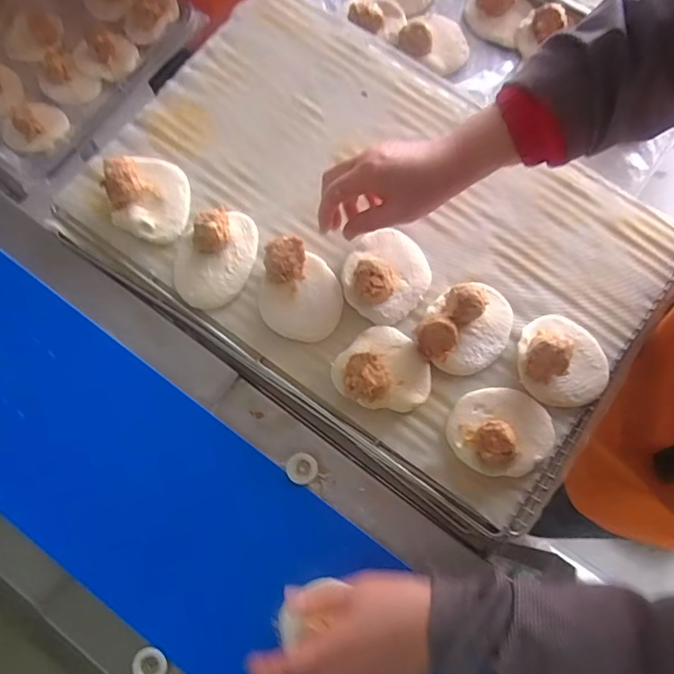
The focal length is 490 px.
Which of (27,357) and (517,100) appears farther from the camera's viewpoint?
(27,357)

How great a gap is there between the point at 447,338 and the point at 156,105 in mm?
442

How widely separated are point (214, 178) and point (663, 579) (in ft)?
4.52

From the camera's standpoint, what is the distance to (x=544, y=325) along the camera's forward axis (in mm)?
502

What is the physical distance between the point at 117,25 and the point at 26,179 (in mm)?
324

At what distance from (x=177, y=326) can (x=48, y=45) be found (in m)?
0.68

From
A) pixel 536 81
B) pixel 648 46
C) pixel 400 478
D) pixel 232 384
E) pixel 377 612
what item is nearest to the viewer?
pixel 377 612

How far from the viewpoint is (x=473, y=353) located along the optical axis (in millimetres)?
498

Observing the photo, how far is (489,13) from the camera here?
0.71 m

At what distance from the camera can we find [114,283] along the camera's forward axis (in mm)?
556

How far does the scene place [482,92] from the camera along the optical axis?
68.2 centimetres

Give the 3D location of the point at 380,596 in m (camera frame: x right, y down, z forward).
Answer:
(0.031, 0.188, 0.329)

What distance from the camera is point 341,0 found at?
29.16 inches

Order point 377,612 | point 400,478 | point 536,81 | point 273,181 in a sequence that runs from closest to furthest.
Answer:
1. point 377,612
2. point 536,81
3. point 400,478
4. point 273,181

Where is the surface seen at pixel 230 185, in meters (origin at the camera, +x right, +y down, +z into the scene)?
(-0.118, -0.163, 0.584)

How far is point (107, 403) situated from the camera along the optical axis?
0.52 m

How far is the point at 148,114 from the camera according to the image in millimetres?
625

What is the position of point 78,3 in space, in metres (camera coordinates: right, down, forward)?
(-0.424, -0.538, 0.923)

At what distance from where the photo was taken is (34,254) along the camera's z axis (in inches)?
22.48

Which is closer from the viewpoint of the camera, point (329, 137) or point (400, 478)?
point (400, 478)

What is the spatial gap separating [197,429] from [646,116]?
0.50 metres

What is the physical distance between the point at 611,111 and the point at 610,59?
36mm

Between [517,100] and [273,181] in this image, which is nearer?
[517,100]
